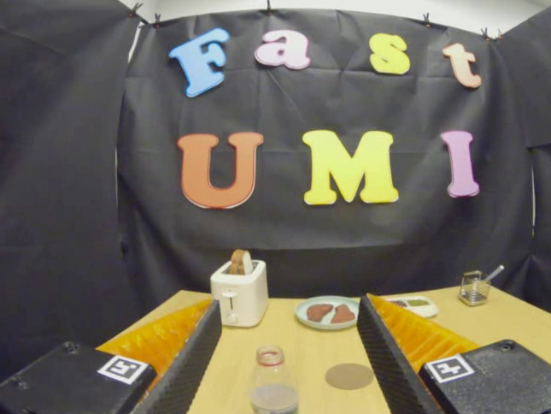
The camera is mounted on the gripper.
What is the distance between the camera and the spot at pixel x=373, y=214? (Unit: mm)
964 mm, roughly.
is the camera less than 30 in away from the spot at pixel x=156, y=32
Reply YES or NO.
NO.
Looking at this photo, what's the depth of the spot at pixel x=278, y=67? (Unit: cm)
Depth: 97.9 cm.
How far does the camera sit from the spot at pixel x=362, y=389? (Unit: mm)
The camera is 388 mm from the spot at pixel x=362, y=389.
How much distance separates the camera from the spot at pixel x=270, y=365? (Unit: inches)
10.8 in.
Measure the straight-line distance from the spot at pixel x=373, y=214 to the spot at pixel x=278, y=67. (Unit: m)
Just about 0.748 m.
